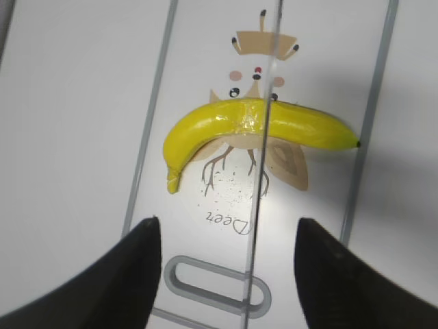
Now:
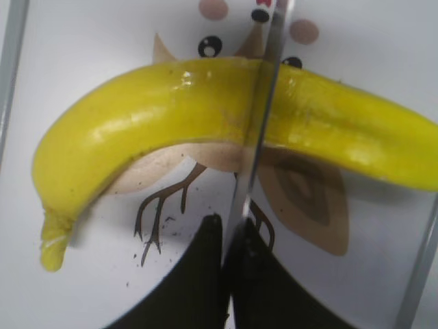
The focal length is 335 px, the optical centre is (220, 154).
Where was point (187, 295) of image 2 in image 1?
on the gripper
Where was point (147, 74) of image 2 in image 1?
[203, 111]
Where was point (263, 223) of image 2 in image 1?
[263, 174]
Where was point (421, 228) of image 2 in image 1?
[348, 174]
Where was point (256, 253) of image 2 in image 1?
on the gripper
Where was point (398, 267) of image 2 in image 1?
[339, 196]
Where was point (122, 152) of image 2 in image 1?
[196, 141]
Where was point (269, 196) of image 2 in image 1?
[265, 162]
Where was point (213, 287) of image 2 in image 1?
on the gripper
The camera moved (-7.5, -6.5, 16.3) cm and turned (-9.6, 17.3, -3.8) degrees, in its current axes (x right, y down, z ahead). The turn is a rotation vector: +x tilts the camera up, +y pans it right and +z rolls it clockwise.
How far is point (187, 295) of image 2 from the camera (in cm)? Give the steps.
Same point in image 1: it moves with the camera, so can't triangulate
Depth by eye ≈ 7.2 cm
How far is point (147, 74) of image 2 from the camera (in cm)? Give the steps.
Same point in image 1: (203, 111)
Lens distortion: small
Corrected for the turn = (203, 111) rotated by (9.6, -17.3, 3.8) degrees = (99, 42)
Shift in x = 99 - 147 = -48 px
Pixels from centre = 99 - 220 = -121 px
Depth = (focal length * move right - pixels from centre * move ahead) / shift = (335 * (-7.5) - (-121) * 16.3) / (-48) = (-2512.5 - (-1972.3)) / (-48) = -540.2 / (-48) = 11.3 cm
